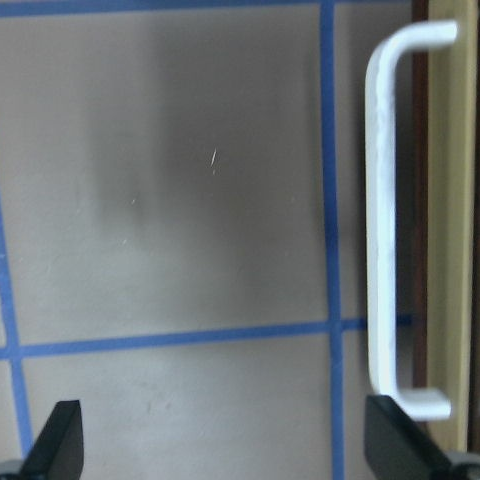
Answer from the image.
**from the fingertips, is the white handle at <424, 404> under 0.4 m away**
yes

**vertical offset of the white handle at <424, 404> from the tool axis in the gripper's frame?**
down by 0.045 m

